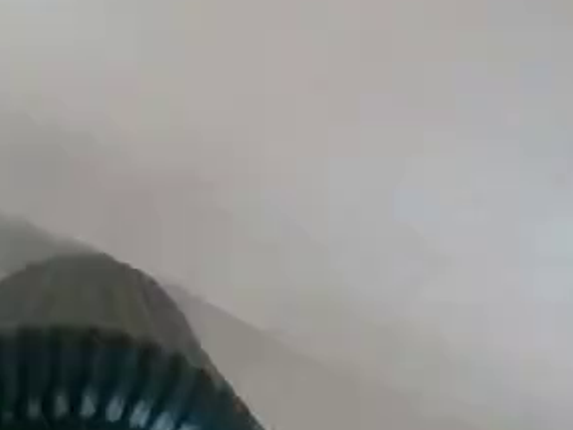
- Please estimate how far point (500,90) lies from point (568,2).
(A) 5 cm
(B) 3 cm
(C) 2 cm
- A
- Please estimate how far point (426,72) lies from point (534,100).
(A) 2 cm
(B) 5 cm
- B
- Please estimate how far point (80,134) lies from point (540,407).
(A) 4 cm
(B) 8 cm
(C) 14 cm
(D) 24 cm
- D
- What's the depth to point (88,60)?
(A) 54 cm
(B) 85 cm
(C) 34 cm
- C
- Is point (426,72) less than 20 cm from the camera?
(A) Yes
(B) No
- B
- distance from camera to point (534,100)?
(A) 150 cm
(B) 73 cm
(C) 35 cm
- C
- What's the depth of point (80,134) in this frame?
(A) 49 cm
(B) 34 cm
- B
